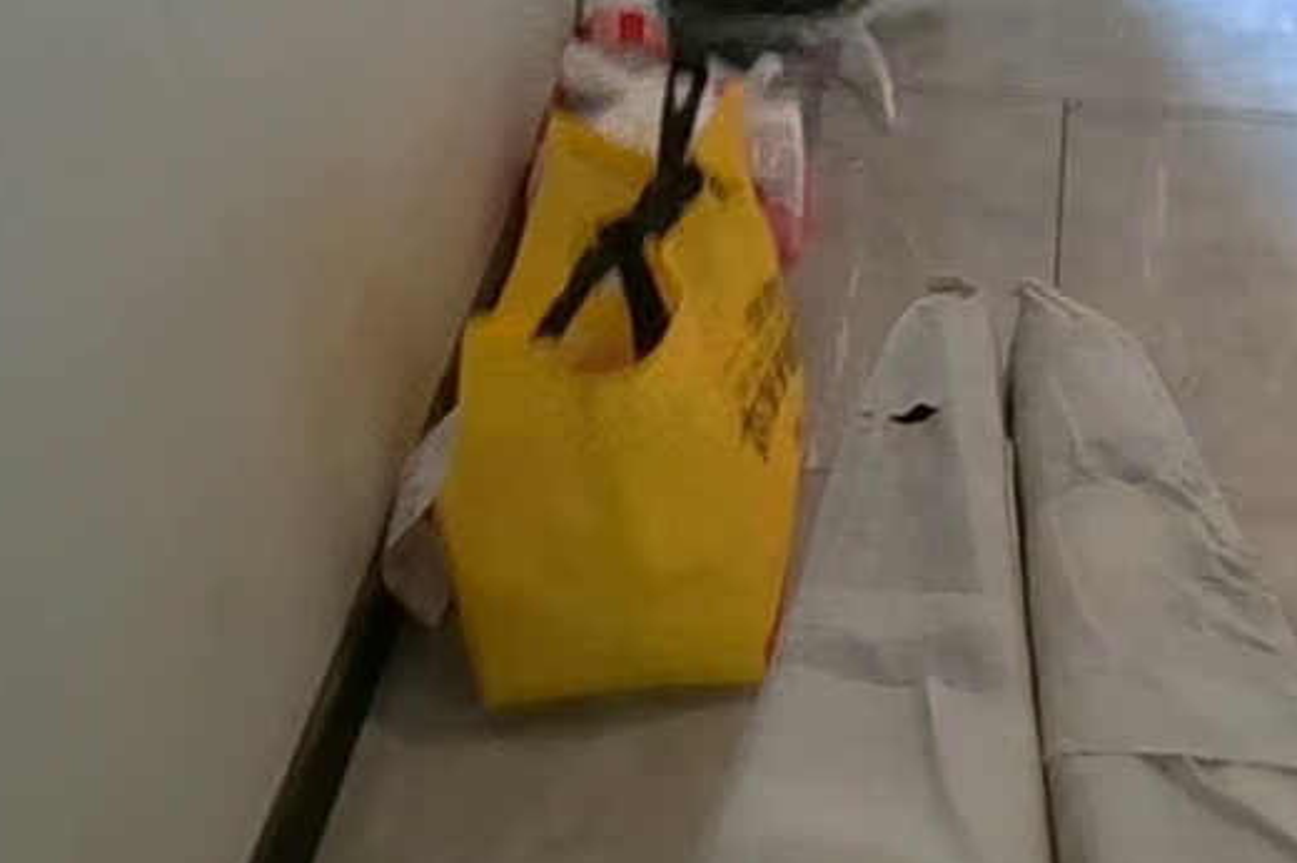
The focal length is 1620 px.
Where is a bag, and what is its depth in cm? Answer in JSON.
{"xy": [627, 387], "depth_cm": 70.3}
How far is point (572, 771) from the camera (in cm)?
85.2
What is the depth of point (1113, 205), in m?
1.182
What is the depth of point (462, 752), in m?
0.861
